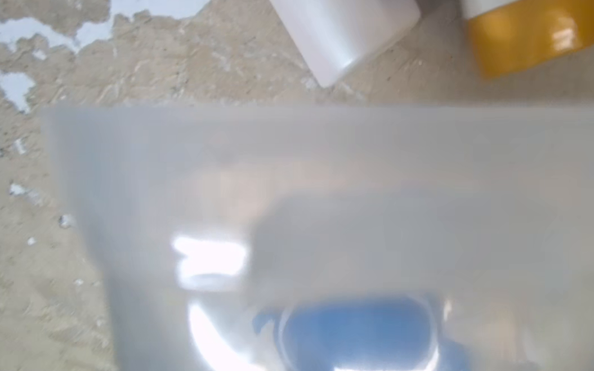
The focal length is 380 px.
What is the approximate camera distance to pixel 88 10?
172 mm

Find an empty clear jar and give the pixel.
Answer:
(369,302)

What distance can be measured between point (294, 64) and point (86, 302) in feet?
0.532

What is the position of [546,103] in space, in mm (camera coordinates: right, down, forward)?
(97, -30, 134)

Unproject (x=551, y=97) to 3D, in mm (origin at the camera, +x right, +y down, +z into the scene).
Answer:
(98, -32, 133)

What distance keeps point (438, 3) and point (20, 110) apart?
0.177m

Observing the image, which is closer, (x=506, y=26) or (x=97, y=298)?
(x=506, y=26)

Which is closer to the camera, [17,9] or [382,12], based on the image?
[382,12]

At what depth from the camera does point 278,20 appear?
0.153 metres

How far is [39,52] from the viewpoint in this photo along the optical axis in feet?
0.600

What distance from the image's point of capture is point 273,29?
0.508 ft

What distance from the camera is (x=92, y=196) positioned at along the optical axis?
199 millimetres

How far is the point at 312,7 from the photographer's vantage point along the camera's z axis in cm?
11.9

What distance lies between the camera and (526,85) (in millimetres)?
134

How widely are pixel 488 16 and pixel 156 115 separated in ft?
0.451

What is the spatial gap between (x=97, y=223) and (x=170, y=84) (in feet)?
0.249

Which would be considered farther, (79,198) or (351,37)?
(79,198)

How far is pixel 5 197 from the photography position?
0.695 ft
